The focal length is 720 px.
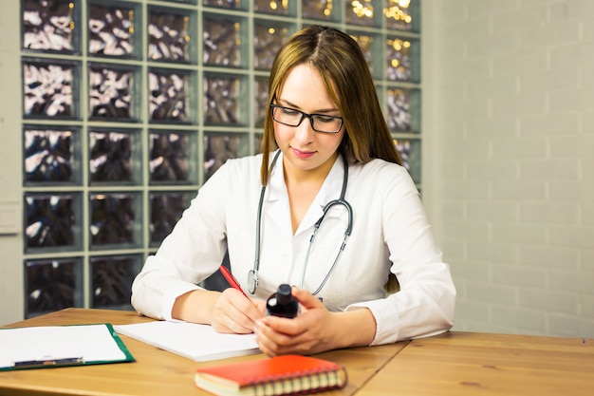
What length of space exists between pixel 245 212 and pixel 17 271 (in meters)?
1.28

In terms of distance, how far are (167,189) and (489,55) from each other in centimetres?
168

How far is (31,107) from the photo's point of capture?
288cm

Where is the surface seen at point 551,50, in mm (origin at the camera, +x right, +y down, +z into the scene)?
(1135, -655, 3229)

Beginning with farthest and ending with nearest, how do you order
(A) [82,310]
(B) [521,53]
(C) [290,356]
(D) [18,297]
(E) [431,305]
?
(B) [521,53] > (D) [18,297] > (A) [82,310] > (E) [431,305] > (C) [290,356]

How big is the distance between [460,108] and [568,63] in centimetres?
67

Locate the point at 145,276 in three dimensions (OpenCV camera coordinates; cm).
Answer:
(-40, 21, 191)

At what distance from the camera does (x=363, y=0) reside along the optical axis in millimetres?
3682

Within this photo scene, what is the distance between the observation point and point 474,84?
143 inches

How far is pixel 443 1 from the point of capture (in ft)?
12.5

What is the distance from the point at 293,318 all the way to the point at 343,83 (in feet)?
2.33

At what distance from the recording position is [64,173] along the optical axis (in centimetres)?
297

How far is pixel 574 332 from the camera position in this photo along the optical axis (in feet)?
10.4

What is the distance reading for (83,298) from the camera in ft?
9.87

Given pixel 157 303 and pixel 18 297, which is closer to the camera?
pixel 157 303

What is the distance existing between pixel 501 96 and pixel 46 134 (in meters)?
2.08

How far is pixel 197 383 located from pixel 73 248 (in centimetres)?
197

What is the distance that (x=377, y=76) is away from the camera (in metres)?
3.73

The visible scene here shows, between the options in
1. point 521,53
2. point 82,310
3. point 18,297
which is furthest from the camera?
point 521,53

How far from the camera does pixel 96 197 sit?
3045 millimetres

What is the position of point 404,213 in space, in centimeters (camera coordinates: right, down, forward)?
(27, 4, 184)

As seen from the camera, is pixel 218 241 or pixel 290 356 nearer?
pixel 290 356

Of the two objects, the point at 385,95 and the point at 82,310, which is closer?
the point at 82,310
